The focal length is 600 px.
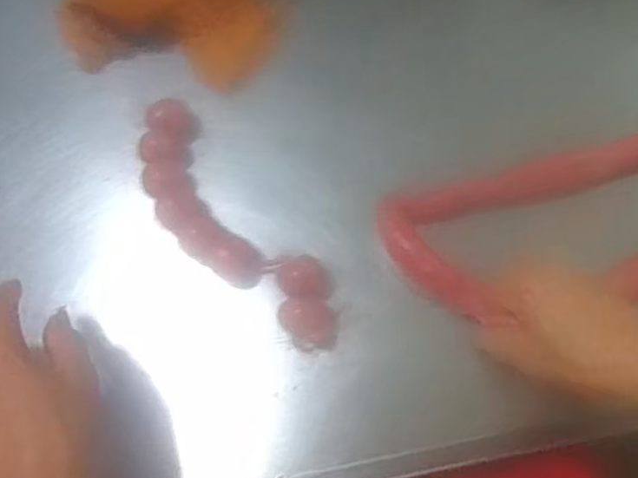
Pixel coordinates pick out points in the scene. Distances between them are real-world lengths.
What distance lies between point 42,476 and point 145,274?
22.2 centimetres

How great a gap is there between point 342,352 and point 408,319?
0.059 meters

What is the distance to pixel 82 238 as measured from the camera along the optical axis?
534 mm

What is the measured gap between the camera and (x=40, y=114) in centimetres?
56.8

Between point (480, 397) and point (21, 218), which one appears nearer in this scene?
point (480, 397)

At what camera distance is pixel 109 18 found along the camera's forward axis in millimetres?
549

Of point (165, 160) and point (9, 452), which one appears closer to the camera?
point (9, 452)

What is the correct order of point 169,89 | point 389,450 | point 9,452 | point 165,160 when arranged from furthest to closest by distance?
point 169,89, point 165,160, point 389,450, point 9,452

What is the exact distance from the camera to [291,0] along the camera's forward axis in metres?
0.609

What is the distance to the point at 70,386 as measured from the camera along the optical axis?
0.369m

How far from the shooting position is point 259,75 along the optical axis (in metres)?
0.575

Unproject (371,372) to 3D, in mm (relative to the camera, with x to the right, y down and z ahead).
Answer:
(43, 104, 478)

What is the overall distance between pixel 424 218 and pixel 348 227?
6.9 cm

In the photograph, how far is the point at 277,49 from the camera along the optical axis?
0.582 meters

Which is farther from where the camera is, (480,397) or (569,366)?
(480,397)

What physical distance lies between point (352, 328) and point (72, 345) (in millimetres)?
204

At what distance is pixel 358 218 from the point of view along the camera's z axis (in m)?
0.525

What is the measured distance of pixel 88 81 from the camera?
1.915ft

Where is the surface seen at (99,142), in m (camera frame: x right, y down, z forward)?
(-0.202, -0.090, 0.563)

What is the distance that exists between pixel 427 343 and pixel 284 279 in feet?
0.408

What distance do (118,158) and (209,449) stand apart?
0.274 m

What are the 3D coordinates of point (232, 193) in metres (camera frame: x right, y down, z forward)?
(-0.074, -0.041, 0.522)

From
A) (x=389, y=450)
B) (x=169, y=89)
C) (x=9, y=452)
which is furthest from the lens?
(x=169, y=89)
